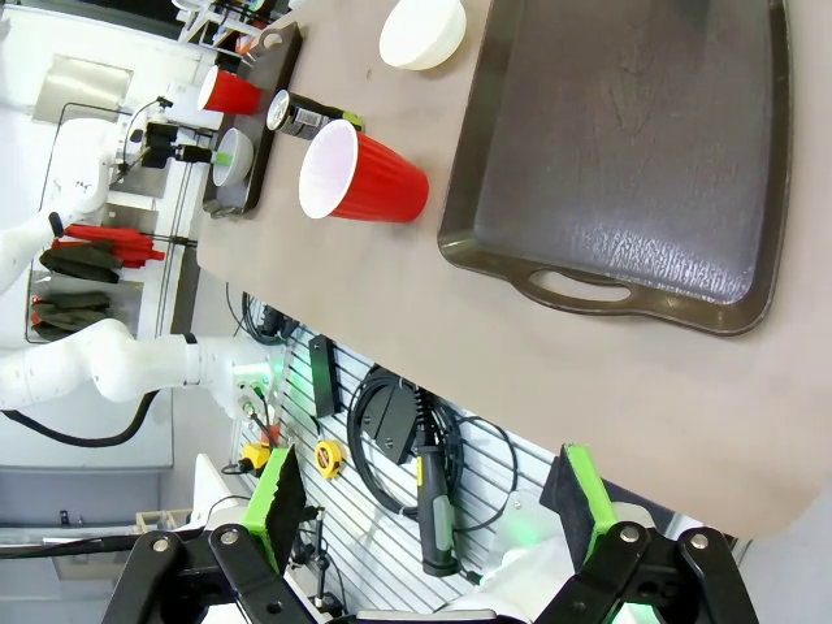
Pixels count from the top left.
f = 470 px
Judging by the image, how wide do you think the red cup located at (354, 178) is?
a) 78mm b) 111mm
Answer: a
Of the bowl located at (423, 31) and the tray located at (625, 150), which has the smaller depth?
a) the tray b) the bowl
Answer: a
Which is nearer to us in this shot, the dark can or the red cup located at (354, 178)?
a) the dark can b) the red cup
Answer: b
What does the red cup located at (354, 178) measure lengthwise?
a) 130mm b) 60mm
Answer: a
